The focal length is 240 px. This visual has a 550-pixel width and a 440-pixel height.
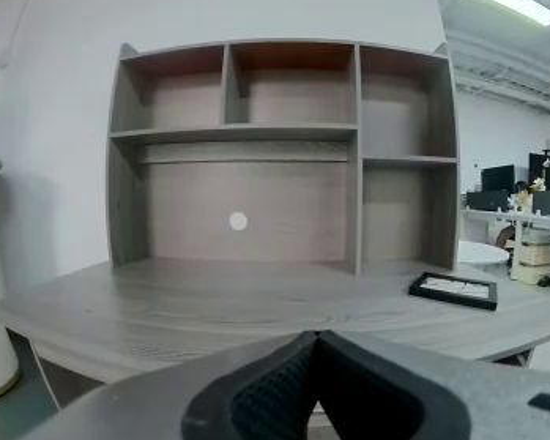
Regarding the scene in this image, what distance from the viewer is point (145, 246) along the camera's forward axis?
69.5 cm

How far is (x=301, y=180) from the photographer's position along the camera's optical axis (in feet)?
2.098

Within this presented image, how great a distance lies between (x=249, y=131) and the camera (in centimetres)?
54.1

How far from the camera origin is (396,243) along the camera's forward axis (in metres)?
0.629

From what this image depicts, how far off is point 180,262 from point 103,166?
0.410 meters

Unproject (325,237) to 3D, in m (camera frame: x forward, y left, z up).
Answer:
(0.649, -0.140, -0.049)

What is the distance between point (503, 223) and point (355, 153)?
3973 mm

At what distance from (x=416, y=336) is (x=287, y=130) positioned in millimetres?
477

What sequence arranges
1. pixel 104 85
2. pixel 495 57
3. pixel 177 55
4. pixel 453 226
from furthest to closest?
1. pixel 495 57
2. pixel 104 85
3. pixel 177 55
4. pixel 453 226

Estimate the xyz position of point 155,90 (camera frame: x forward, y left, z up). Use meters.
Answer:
(0.655, 0.378, 0.392)

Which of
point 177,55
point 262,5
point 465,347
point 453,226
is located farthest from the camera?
point 262,5

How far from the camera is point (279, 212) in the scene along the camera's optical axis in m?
0.654

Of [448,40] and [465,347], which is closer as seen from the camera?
[465,347]

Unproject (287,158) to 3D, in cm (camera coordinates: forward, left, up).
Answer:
(63.1, -3.2, 16.7)

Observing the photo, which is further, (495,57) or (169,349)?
(495,57)

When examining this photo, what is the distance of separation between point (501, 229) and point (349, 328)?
13.665 ft

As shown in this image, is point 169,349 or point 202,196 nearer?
point 169,349

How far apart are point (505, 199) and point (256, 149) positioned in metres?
3.110

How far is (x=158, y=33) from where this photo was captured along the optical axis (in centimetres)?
63.4

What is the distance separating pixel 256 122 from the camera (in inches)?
25.34

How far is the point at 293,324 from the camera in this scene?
1.064 feet

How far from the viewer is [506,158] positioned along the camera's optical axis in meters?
2.849

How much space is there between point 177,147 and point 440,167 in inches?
28.98
